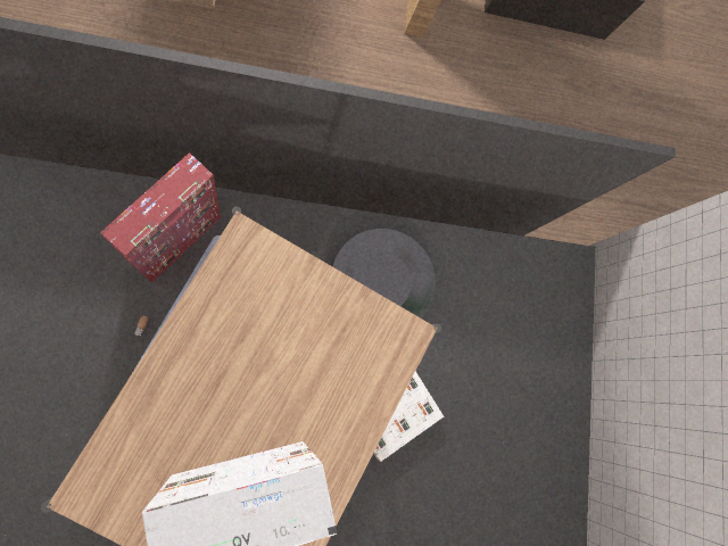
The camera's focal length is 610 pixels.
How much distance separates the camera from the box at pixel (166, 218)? approx. 1.02 metres
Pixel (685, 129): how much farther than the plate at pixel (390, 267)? approx. 0.98 metres
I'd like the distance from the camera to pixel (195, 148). approx. 1.50 metres
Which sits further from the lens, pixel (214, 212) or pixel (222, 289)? pixel (214, 212)
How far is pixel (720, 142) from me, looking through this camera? approx. 2.37 metres
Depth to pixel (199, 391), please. approx. 0.74 metres
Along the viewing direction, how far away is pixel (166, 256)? approx. 1.20 metres
